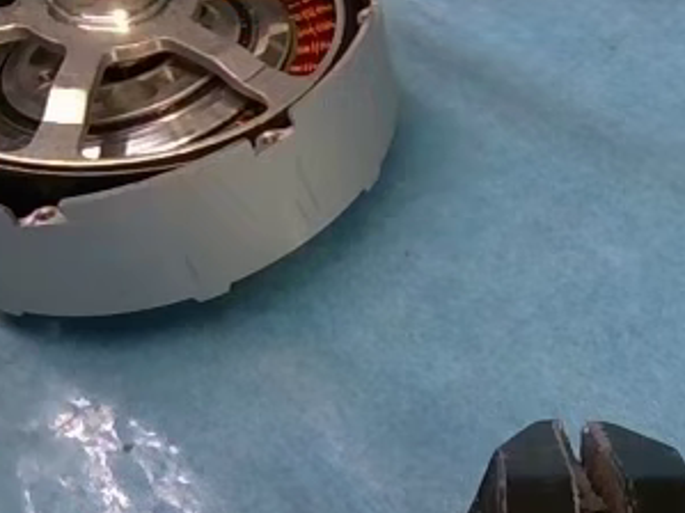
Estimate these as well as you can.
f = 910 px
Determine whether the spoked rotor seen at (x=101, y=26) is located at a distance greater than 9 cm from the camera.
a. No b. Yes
b
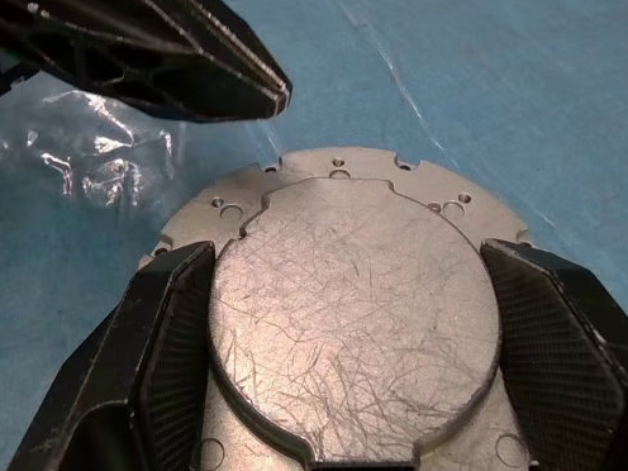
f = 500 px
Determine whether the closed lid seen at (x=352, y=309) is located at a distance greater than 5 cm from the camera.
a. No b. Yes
b
